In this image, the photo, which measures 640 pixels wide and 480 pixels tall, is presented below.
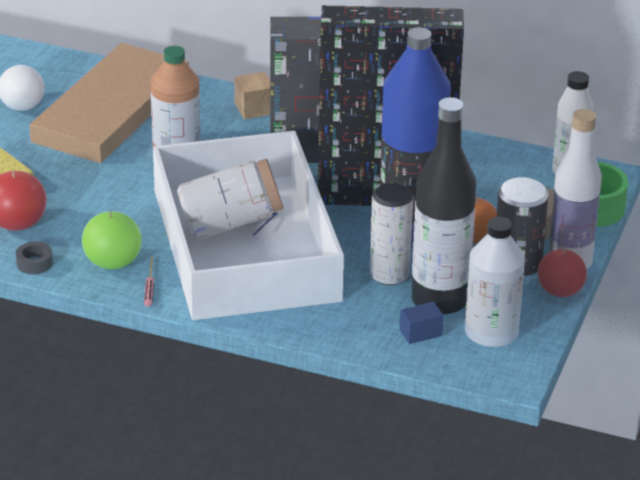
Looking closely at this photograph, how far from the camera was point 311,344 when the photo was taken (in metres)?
2.929

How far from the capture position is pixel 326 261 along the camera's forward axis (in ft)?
9.709

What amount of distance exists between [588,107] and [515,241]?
0.277 meters

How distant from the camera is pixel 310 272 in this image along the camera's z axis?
9.724 feet

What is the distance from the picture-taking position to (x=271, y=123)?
10.576ft

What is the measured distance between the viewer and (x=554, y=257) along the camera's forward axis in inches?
117.80

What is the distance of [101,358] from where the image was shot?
3.913 m

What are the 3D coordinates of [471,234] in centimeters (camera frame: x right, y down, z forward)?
(19.4, -0.7, 293.6)

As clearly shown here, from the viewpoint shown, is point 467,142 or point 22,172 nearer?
point 22,172

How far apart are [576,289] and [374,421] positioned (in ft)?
2.840

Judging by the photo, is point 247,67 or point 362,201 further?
point 247,67

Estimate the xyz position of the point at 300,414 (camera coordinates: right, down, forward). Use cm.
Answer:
(-3.2, 29.0, 380.2)

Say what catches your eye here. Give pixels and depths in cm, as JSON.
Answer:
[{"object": "screwdriver", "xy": [149, 287], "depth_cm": 300.4}, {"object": "can", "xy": [391, 233], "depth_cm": 297.9}]

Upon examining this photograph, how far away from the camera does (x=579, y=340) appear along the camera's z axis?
3.686 meters

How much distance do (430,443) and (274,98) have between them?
31.56 inches

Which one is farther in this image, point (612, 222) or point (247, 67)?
point (247, 67)

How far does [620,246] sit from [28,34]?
3.339 ft

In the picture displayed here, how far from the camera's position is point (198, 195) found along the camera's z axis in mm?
3048
